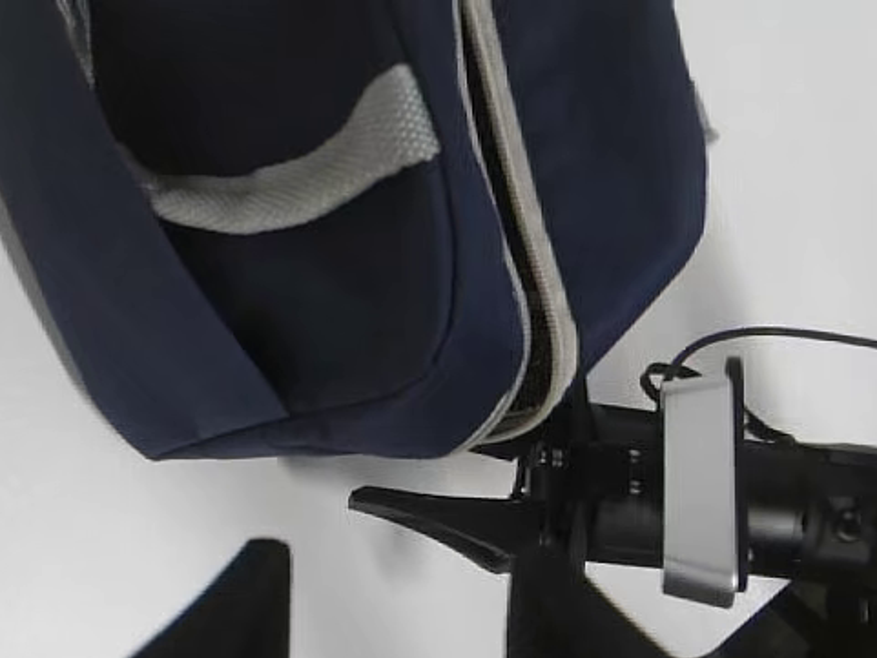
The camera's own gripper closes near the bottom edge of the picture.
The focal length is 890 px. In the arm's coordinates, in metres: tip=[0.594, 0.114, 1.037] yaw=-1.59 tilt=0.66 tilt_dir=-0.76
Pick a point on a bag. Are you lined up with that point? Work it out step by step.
Bag: pixel (323, 239)
Spot straight below the gripper: (83, 540)
Gap right in the picture ≈ 0.019 m
Gap up in the picture ≈ 0.077 m
Picture right, in the arm's axes = (cos(yaw), sin(yaw)) = (cos(-1.59), sin(-1.59)) = (-0.019, -1.000)
Picture up, in the arm's axes = (-sin(yaw), cos(yaw)) = (1.000, -0.019)
Move = gap right × picture right + gap up × picture up = 0.019 × (-0.019, -1.000) + 0.077 × (1.000, -0.019) = (0.077, -0.020) m
Goal = tip + move = (0.594, 0.114) + (0.077, -0.020) = (0.671, 0.094) m
Distance to move = √(0.077² + (-0.020)²) = 0.080 m
Lined up (within 0.02 m)? 0.080 ≥ 0.02, so no
